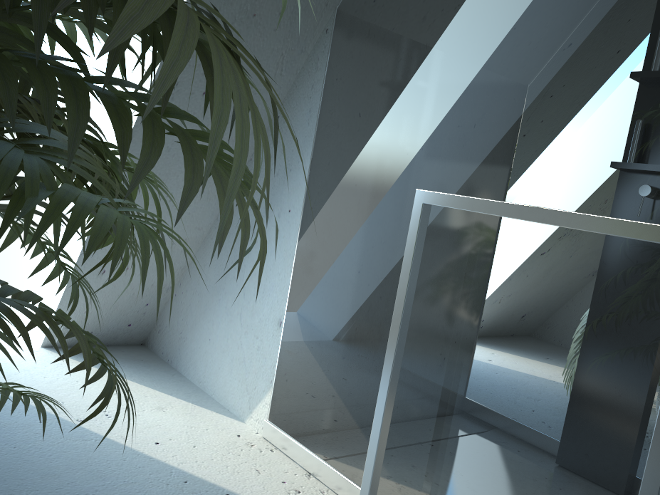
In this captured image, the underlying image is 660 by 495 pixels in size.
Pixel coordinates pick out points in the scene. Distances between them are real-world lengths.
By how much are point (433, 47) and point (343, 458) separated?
1.12m

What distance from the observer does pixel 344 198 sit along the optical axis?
1.82 meters

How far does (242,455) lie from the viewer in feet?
6.18

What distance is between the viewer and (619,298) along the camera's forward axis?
1.18 meters

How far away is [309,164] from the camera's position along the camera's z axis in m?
1.96

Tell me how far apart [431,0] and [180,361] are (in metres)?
1.66

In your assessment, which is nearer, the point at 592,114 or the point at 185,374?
the point at 592,114

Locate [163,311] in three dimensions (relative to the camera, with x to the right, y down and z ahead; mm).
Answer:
(-713, 274, 2689)

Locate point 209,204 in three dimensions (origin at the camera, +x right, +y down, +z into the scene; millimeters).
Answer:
(-444, -157, 2326)

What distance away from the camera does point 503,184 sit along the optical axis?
140cm

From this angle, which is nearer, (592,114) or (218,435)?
(592,114)

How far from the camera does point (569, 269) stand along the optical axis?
4.15 ft

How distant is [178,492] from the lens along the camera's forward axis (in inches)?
63.2

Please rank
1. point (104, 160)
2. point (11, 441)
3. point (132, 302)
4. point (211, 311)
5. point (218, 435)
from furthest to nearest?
1. point (132, 302)
2. point (211, 311)
3. point (218, 435)
4. point (11, 441)
5. point (104, 160)

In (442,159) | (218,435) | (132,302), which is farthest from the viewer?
(132,302)

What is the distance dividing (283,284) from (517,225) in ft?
2.87

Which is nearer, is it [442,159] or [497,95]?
[497,95]

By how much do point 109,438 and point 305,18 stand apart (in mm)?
1374

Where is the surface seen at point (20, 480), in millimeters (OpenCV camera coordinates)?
(-761, 572, 1531)

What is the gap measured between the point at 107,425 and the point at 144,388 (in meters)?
0.36

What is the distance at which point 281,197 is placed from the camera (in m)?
2.06

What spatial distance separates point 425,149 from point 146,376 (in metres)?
1.46

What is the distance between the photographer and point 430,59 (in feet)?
5.25
